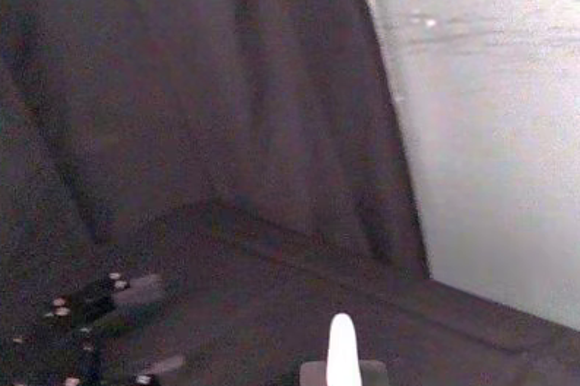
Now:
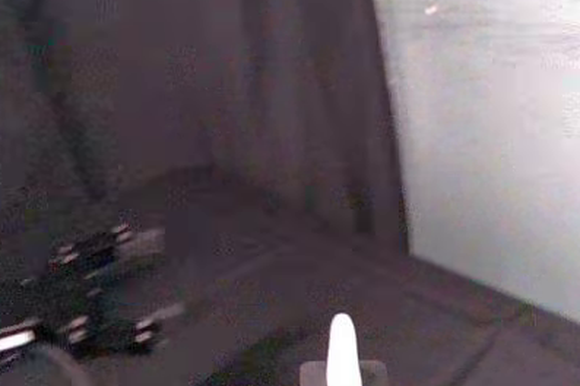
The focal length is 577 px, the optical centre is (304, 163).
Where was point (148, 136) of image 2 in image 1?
[149, 174]
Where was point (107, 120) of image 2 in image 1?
[106, 160]
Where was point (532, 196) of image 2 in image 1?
[552, 208]
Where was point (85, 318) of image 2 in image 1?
[79, 377]
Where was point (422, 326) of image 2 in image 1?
[446, 360]
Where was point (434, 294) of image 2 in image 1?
[456, 323]
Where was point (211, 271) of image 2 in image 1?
[218, 312]
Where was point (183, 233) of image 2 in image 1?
[188, 272]
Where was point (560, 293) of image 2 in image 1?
out of view
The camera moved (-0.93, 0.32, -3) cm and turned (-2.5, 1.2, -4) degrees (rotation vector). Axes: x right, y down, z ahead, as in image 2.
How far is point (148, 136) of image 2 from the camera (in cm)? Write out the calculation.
Same point in image 1: (149, 174)
Lens distortion: small
Corrected for the turn = (149, 174) rotated by (2.5, -1.2, 4) degrees = (136, 137)
Disparity in x = 136 - 148 = -12 px
Pixels from centre = 136 - 304 = -168 px
Depth = (focal length * move right - pixels from centre * move ahead) / disparity = (577 * (-0.93) - (-168) * (-3)) / (-12) = (-536.61 - 504) / (-12) = -1040.61 / (-12) = 86.7 cm
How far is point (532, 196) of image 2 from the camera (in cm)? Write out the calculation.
Same point in image 1: (552, 208)
Lens distortion: small
Corrected for the turn = (552, 208) rotated by (2.5, -1.2, 4) degrees = (534, 199)
Disparity in y = 199 - 196 = 3 px, too small to triangulate
Depth by eye ~ 80.7 cm
